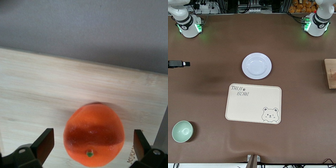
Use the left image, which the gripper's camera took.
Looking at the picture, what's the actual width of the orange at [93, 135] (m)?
0.073 m

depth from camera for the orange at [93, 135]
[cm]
14.5 cm

